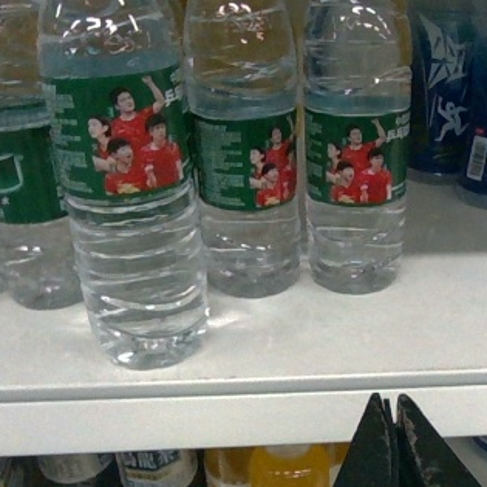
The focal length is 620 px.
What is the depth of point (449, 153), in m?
0.547
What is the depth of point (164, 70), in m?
0.266
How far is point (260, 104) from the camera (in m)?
0.335
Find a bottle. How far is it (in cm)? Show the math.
Location: (112, 74)
Edge pixels: (53, 134), (187, 117)
Size in the image = sqrt((187 - 53)**2 + (134 - 117)**2) = 135 px
Physical size ~ 5.8 cm
Depth = focal length * physical size / size in the image = 620 * 5.8 / 135 = 26.6 cm
